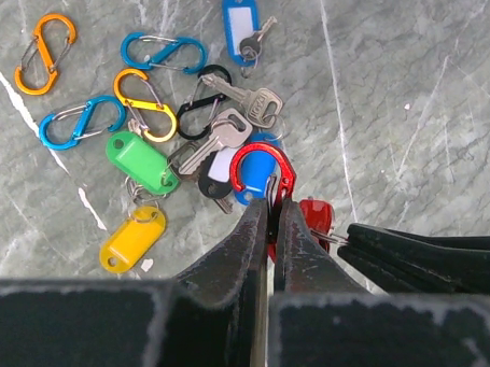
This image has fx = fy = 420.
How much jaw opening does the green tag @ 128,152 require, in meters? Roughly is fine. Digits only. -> 0.02
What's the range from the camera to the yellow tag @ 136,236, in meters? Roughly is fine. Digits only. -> 0.26
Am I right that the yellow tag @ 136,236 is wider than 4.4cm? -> no
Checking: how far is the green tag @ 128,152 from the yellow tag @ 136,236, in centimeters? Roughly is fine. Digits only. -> 5
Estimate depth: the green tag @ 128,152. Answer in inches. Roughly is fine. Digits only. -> 10
